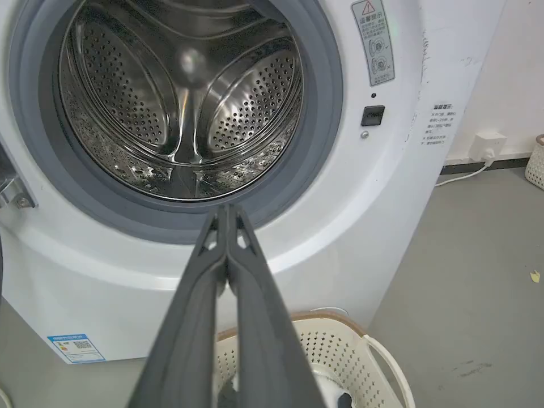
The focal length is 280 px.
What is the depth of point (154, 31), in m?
0.568
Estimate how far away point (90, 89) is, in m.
0.617
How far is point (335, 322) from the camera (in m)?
0.459
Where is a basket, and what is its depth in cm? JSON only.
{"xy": [338, 346], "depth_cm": 48.1}
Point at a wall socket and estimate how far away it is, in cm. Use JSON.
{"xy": [489, 139], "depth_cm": 90.2}
